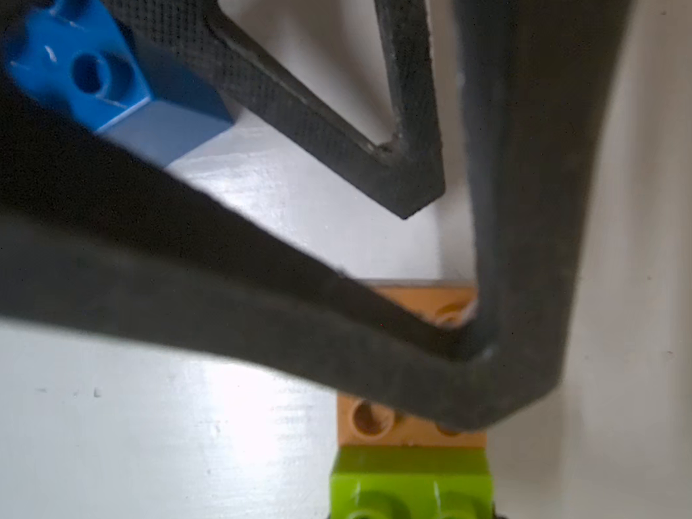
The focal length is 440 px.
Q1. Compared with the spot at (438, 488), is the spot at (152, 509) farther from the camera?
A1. yep

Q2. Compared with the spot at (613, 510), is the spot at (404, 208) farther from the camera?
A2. nope

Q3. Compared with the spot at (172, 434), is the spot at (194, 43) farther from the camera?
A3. nope

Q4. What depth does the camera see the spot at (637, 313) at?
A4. 12.6 cm

